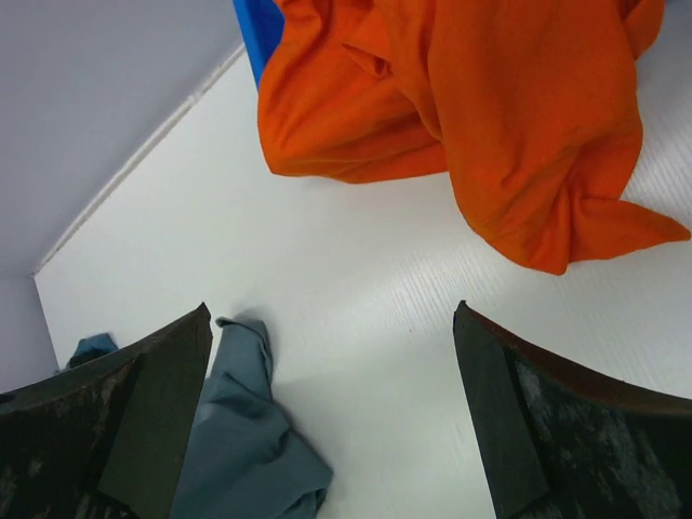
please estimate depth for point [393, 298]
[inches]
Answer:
15.3 inches
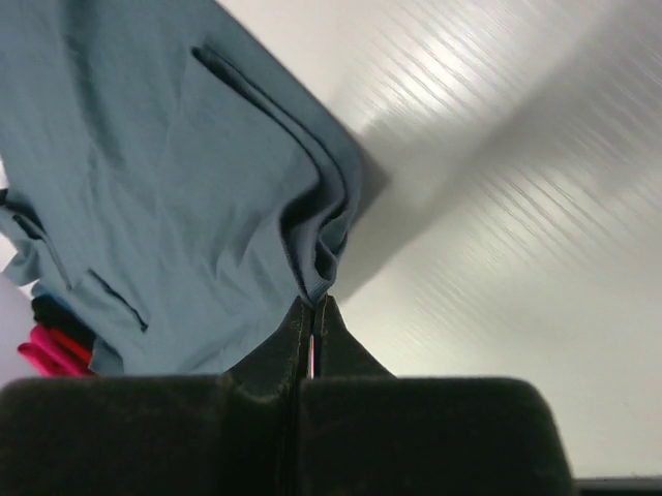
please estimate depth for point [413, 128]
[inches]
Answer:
5.9 inches
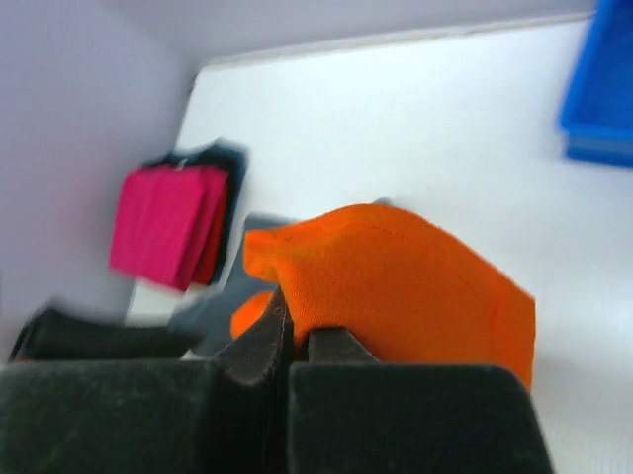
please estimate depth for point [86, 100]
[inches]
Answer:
29.5 inches
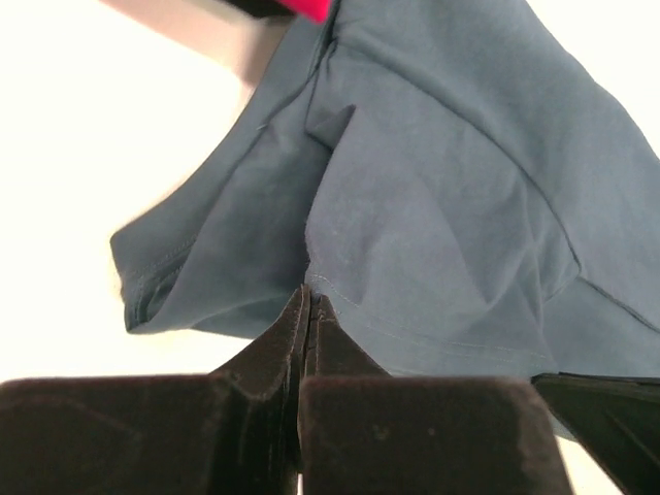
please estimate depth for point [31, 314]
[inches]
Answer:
6.9 inches
